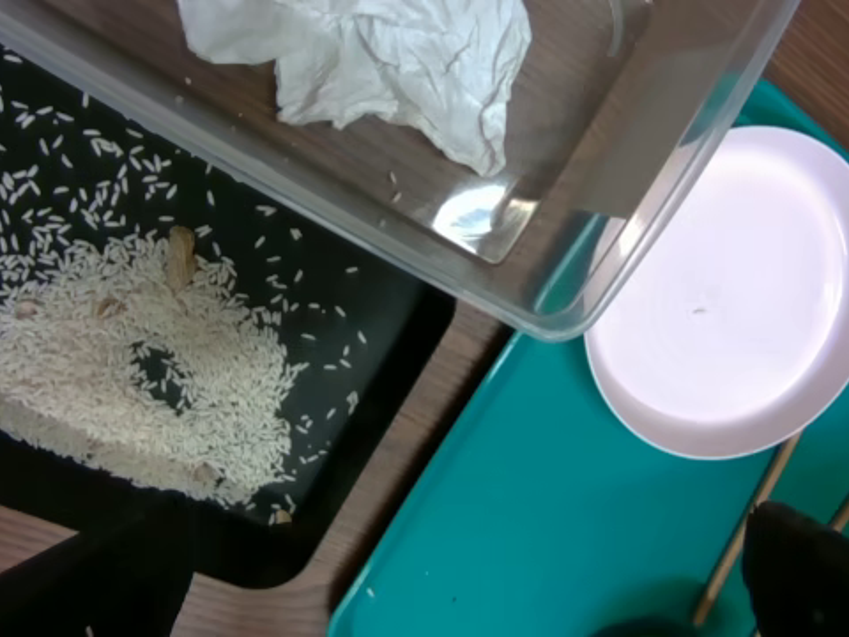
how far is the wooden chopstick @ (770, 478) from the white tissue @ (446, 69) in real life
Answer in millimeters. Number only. 318
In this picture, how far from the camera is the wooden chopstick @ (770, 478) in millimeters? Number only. 371
